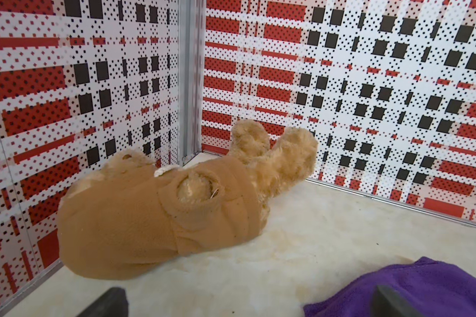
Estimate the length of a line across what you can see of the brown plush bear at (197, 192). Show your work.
True size ≈ 29.4 cm
Edge pixels: (59, 236), (317, 155)
Size in pixels = √((317 - 59)² + (236 - 155)²) = 270 px
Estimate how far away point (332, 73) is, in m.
0.461
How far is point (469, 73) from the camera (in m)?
0.402
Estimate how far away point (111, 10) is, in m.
0.328
